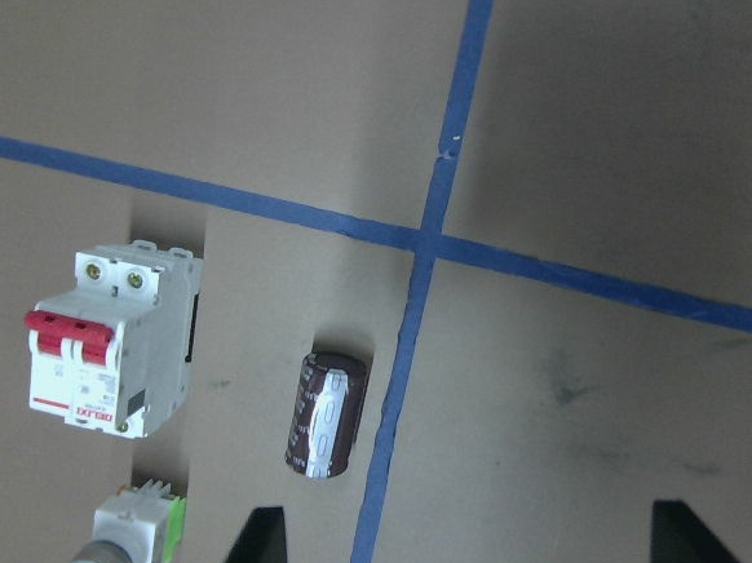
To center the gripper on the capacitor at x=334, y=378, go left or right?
Left.
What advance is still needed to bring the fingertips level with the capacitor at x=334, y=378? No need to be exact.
10 cm.
